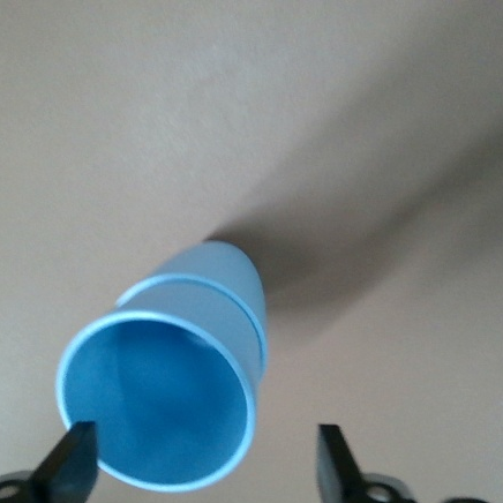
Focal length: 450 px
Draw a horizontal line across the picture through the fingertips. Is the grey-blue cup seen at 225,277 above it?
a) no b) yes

b) yes

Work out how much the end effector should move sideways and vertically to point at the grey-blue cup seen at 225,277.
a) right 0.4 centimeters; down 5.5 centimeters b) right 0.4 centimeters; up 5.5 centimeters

b) right 0.4 centimeters; up 5.5 centimeters

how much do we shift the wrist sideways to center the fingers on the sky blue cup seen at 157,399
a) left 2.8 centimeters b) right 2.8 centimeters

a) left 2.8 centimeters

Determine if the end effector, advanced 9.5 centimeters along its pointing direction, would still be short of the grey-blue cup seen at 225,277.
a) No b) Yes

a) No

